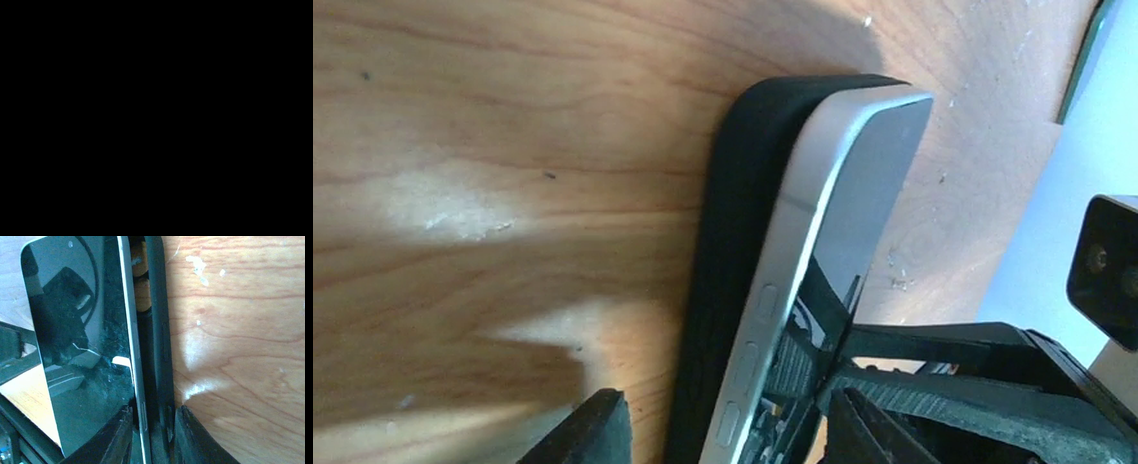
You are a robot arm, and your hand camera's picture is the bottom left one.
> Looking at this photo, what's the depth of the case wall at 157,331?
8.5 cm
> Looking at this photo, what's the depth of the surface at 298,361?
6.5 cm
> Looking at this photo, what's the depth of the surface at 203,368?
8.5 cm
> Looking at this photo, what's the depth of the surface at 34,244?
10.1 cm
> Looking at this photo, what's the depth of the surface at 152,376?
9.1 cm
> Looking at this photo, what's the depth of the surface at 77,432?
11.9 cm
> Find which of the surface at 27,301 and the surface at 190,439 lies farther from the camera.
The surface at 27,301
